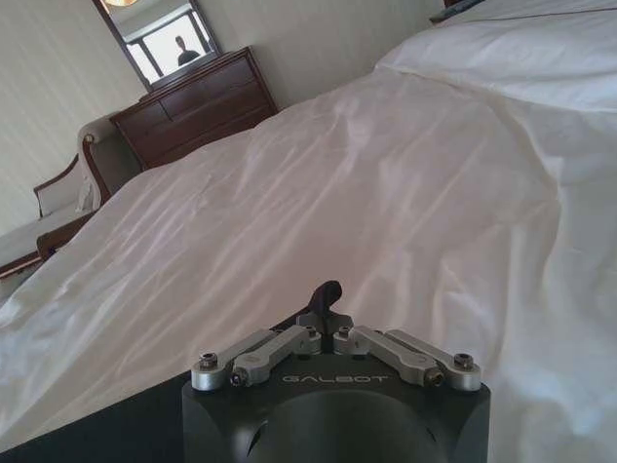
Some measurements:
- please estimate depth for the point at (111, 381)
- In this image, the depth of the point at (111, 381) is roughly 43.9 centimeters.
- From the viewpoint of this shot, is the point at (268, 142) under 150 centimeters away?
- Yes.
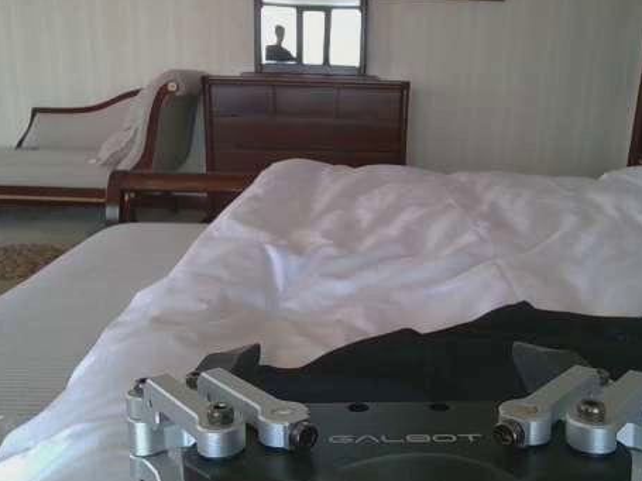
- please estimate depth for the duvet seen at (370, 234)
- In this image, the depth of the duvet seen at (370, 234) is roughly 97.6 centimeters.
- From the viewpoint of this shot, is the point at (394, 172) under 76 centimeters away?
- No.
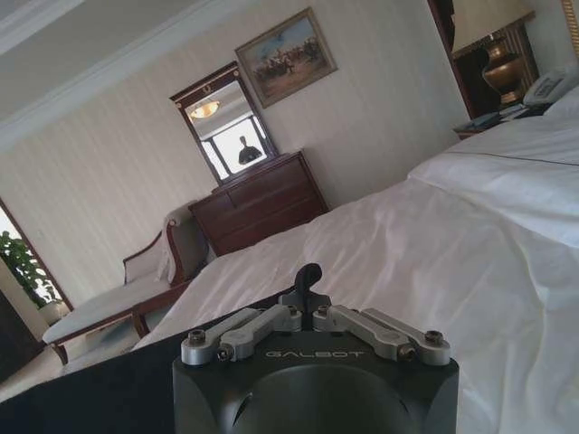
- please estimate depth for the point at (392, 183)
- In this image, the depth of the point at (392, 183) is roughly 352.6 centimeters.
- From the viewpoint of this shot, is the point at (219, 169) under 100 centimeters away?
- No.
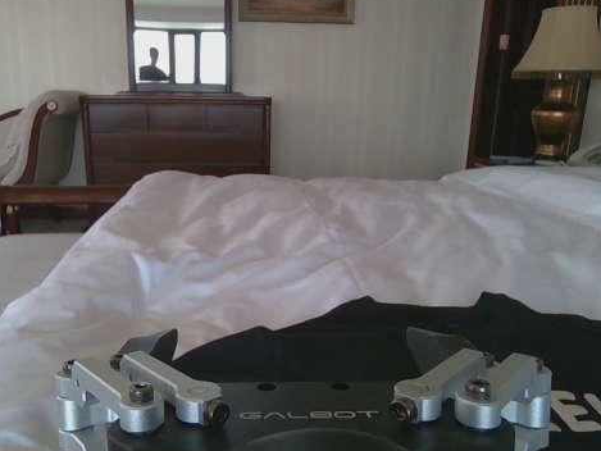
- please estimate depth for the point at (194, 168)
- In this image, the depth of the point at (194, 168) is roughly 314.7 centimeters.
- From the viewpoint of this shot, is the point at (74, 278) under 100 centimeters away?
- Yes.
